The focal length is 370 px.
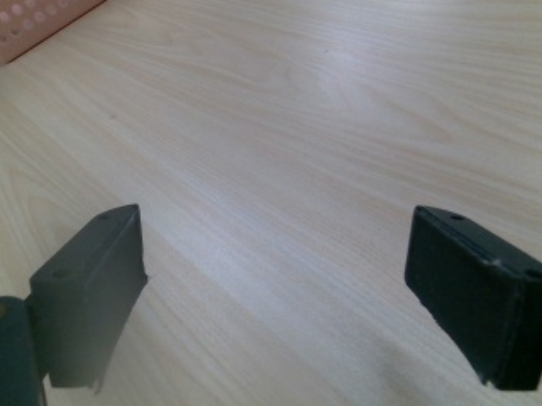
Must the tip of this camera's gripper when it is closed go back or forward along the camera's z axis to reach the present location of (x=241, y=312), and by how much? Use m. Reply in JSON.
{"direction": "forward", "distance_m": 0.045}

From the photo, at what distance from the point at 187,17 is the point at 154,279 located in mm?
266

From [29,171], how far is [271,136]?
17.3 centimetres

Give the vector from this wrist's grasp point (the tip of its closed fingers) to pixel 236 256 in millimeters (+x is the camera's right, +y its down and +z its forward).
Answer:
(-16, 17, 62)

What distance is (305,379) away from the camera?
0.138 meters

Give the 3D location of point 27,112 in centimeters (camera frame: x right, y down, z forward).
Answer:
(-20.6, -7.7, 29.4)

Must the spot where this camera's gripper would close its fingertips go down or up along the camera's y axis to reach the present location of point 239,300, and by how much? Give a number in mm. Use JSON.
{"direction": "down", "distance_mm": 34}

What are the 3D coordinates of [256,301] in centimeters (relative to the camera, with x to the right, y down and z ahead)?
(-0.7, 4.3, 16.0)

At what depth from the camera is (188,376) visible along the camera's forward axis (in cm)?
14.5

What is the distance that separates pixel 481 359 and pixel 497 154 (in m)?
0.136

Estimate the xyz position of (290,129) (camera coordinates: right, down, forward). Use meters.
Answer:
(0.011, -0.044, 0.220)

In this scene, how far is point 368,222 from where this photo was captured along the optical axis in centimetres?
17.3

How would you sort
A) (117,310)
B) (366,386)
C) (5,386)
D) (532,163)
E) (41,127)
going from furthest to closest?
(41,127) > (532,163) > (366,386) > (117,310) > (5,386)

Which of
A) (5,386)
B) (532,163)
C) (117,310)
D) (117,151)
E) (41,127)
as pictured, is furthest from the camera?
(41,127)

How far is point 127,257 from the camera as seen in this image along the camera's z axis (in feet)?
0.287

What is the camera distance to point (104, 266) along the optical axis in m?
0.073

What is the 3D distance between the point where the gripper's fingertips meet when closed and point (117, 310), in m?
0.050

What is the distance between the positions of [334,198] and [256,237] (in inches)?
1.69

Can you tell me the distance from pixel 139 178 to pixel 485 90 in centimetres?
20.2

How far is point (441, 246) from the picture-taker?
3.43 inches

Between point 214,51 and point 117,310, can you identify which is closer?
point 117,310

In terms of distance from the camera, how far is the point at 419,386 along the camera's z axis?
0.430ft

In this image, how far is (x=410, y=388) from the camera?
0.131 meters

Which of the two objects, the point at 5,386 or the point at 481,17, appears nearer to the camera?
the point at 5,386

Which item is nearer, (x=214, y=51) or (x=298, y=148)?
(x=298, y=148)

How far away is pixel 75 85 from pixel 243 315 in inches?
10.36

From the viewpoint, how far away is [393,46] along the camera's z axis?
248 mm
